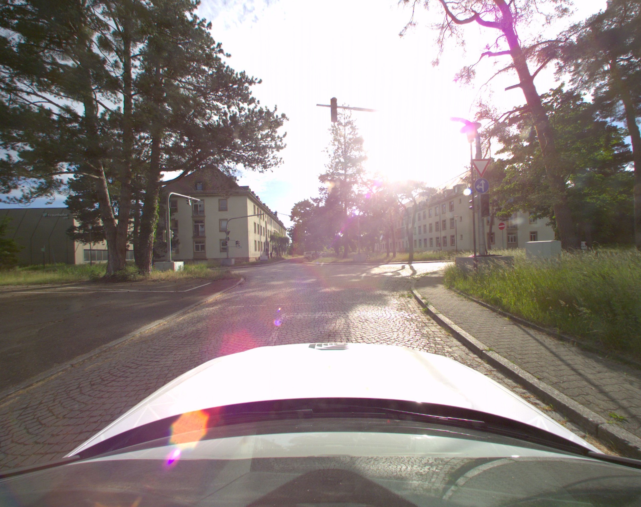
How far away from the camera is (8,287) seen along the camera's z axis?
12.0 metres

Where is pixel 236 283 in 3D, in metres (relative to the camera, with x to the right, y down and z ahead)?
(-4.63, 1.61, 12.50)

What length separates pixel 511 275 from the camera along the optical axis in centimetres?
590

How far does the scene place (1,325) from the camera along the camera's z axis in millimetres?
5415

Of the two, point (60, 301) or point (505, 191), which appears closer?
point (60, 301)

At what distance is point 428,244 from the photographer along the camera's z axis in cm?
5952

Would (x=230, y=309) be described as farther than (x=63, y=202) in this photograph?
No

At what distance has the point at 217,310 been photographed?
6.82 meters

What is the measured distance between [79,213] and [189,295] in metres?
37.4

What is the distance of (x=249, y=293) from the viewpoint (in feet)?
31.3

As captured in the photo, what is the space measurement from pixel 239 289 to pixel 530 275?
33.1 feet

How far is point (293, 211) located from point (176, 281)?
39003 mm

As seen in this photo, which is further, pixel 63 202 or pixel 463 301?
pixel 63 202

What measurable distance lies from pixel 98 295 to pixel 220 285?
4398mm

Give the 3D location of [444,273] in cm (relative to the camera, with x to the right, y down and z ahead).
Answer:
(505, 88, 1013)

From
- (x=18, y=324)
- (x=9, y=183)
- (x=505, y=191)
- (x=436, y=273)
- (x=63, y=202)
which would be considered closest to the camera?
(x=18, y=324)

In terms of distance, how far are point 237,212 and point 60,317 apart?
37233 millimetres

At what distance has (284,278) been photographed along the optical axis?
1424cm

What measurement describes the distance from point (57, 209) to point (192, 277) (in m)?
45.2

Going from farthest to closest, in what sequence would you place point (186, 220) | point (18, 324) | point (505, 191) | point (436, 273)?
point (186, 220), point (505, 191), point (436, 273), point (18, 324)

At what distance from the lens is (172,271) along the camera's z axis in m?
17.0

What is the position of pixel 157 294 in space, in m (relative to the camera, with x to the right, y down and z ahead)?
(-6.48, 1.63, 9.28)

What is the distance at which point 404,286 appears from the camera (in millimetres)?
10350
